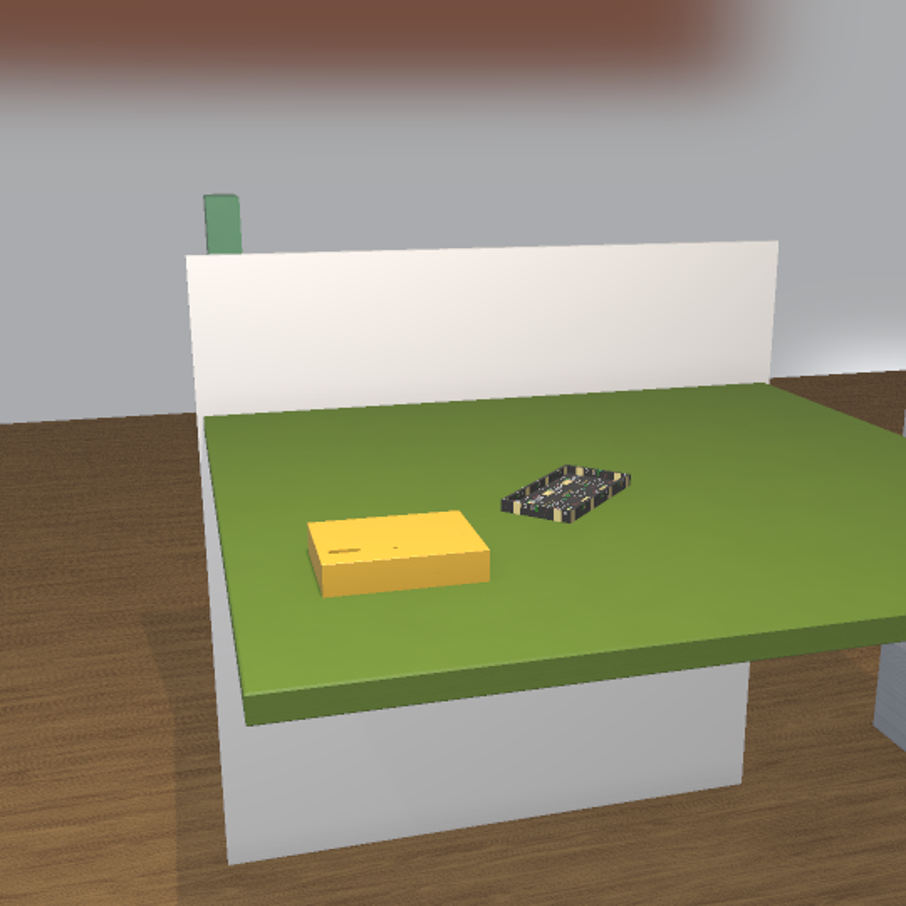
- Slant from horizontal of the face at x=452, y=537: 0 degrees
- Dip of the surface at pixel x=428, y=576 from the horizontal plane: 90 degrees
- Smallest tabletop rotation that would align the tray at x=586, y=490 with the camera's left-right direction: 58 degrees
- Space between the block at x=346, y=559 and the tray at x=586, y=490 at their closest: 4.3 inches
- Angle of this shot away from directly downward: 75 degrees
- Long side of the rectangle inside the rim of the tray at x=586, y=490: 6.6 inches
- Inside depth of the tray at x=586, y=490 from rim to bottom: 0.4 inches
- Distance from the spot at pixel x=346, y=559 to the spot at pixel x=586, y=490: 16.3 inches
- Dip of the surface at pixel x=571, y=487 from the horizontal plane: 0 degrees
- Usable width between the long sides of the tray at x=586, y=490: 3.3 inches
